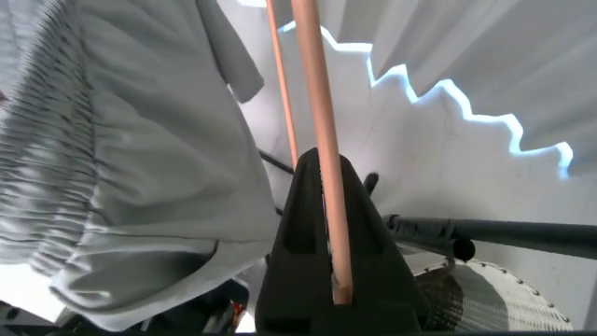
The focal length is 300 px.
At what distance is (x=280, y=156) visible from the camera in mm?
1094

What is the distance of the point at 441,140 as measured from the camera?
3.701ft

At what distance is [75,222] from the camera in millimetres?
131

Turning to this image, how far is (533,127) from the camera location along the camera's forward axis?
1.062 metres

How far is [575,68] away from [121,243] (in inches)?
41.13

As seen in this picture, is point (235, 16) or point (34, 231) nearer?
point (34, 231)

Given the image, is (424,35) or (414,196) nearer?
(424,35)

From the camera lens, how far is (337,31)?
43.94 inches

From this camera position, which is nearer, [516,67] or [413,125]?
[516,67]

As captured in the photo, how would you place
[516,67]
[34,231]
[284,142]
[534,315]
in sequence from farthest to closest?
[284,142] → [516,67] → [534,315] → [34,231]

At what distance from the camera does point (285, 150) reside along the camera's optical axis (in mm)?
1100

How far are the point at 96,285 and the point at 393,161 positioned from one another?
1074 millimetres

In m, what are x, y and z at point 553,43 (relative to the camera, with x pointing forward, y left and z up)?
(0.730, -0.625, 0.303)

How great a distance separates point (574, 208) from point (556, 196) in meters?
0.074

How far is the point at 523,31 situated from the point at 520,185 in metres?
0.603

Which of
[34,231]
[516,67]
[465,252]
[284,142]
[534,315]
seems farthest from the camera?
[284,142]

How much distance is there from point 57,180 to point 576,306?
1.461m

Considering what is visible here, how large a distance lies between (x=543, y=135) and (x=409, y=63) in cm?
54.5

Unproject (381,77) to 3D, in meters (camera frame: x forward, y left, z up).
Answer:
(1.151, -0.317, 0.341)

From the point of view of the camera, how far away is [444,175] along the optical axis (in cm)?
111.5

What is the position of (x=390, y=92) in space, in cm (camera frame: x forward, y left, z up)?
(114.3, -35.1, 28.2)

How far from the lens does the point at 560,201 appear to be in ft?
3.596

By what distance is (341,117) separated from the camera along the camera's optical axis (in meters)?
1.135
